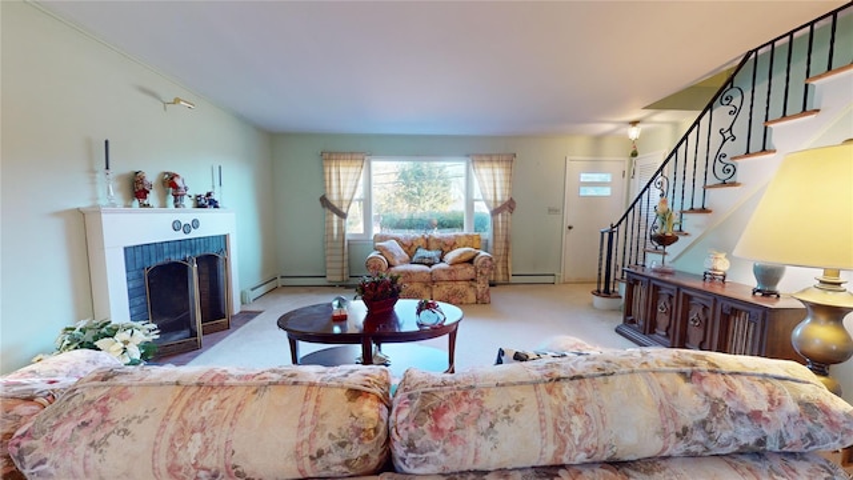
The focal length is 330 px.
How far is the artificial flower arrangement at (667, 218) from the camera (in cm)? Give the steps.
Edge pixels: (664, 196), (666, 234)
Actual span ≈ 35.5 cm
Span in the image = √((666 - 664)² + (234 - 196)²) = 38 px
Distance = focal length × actual span / span in the image = 330 × 35.5 / 38 = 308.3 cm
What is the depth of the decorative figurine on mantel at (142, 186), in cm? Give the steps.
Edge pixels: (141, 170), (143, 207)
Actual span ≈ 27.8 cm
Span in the image = √((143 - 141)² + (207 - 170)²) = 37 px
Distance = focal length × actual span / span in the image = 330 × 27.8 / 37 = 247.9 cm
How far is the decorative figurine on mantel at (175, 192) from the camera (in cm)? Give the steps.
Edge pixels: (168, 171), (183, 207)
Actual span ≈ 34.0 cm
Span in the image = √((183 - 168)² + (207 - 171)²) = 39 px
Distance = focal length × actual span / span in the image = 330 × 34.0 / 39 = 287.7 cm
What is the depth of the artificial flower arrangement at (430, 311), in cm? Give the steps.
Edge pixels: (416, 316), (445, 316)
Actual span ≈ 20.3 cm
Span in the image = 445 - 416 = 29 px
Distance = focal length × actual span / span in the image = 330 × 20.3 / 29 = 231.0 cm
